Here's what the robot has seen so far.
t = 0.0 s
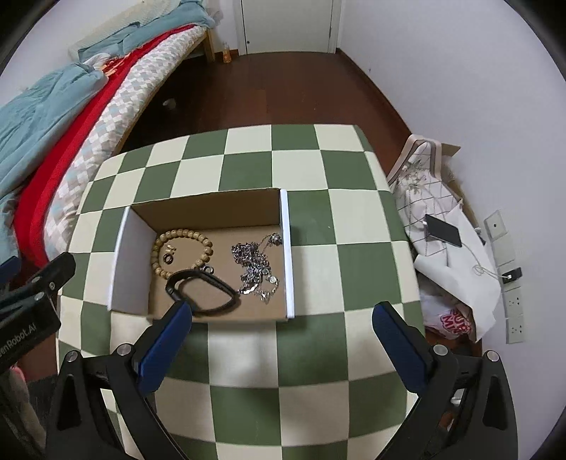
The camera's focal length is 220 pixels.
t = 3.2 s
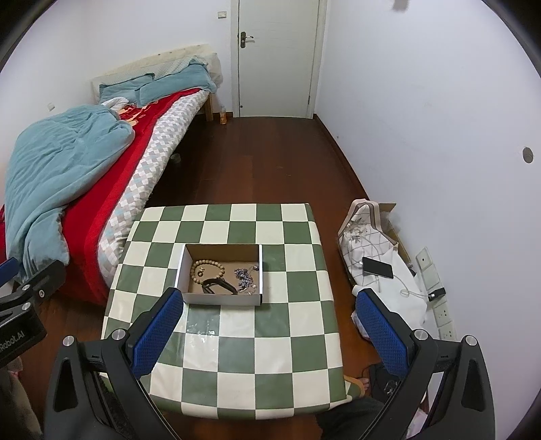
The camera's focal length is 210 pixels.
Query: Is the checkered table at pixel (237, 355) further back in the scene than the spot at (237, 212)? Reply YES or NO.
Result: NO
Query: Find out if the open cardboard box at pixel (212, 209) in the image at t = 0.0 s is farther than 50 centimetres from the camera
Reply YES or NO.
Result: NO
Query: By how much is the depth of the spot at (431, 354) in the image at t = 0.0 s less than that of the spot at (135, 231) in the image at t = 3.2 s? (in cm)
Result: 48.8
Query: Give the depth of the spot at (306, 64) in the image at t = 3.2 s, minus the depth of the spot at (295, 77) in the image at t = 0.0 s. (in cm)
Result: 43.2
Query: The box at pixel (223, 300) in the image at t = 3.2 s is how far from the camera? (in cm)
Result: 40.6
